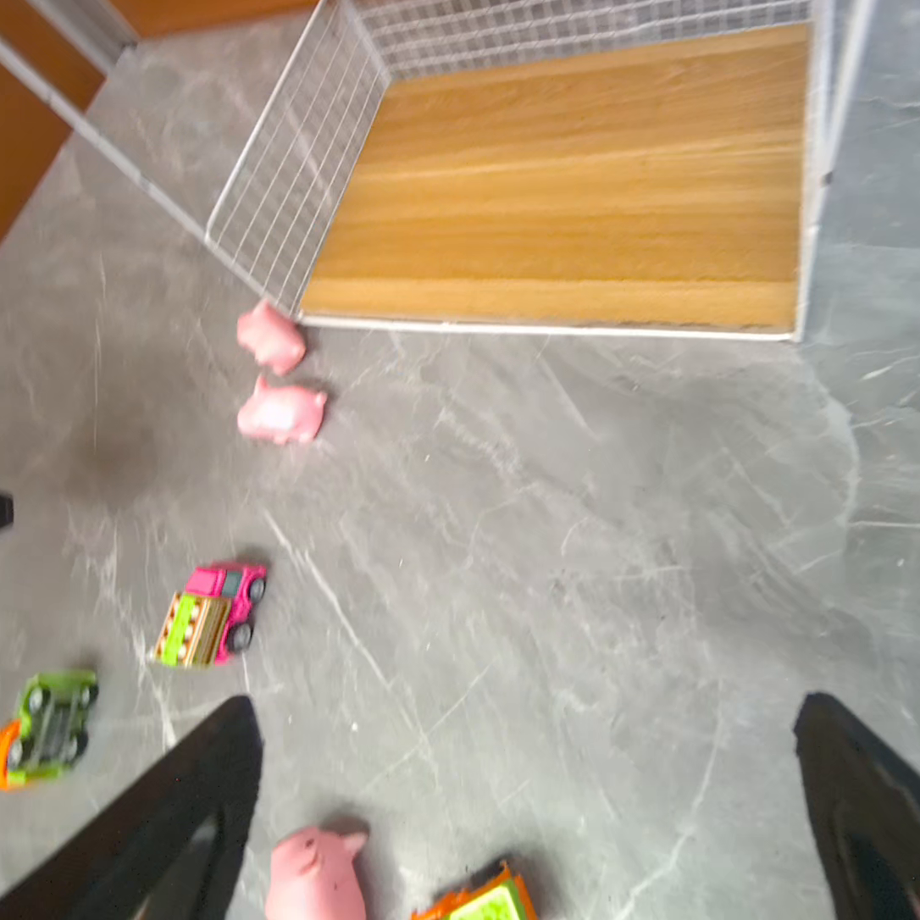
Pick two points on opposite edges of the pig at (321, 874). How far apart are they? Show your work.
Physical span ≈ 3.2 cm
Edges: (271, 874), (355, 874)
Span in pixels = 355 - 271 = 84 px
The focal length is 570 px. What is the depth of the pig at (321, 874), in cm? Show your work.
Distance from the camera = focal length * physical span / span in pixels = 570 * 3.2 / 84 = 21.7 cm
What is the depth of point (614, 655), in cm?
24.1
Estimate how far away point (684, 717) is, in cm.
22.4
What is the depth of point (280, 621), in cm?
29.7
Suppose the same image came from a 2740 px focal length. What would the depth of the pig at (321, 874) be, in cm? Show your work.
Distance from the camera = focal length * physical span / span in pixels = 2740 * 3.2 / 84 = 104.4 cm
